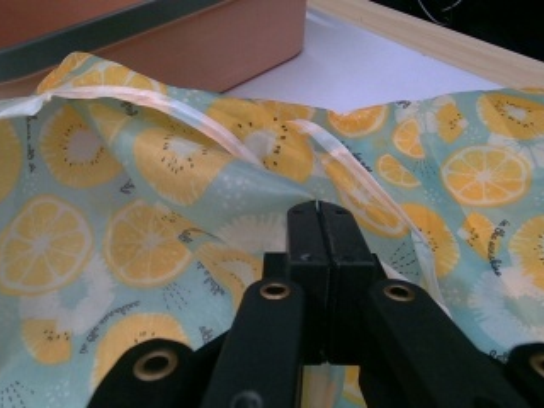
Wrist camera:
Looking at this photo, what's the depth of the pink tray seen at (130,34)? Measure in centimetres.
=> About 22.4 cm from the camera.
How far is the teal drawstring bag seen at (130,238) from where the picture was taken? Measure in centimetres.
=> Somewhere near 19.8 cm.
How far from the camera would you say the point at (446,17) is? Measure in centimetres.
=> 144.7 cm.
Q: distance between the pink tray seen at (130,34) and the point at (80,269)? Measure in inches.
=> Estimated: 5.5 in.
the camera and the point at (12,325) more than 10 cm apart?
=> yep
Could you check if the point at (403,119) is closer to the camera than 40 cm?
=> yep
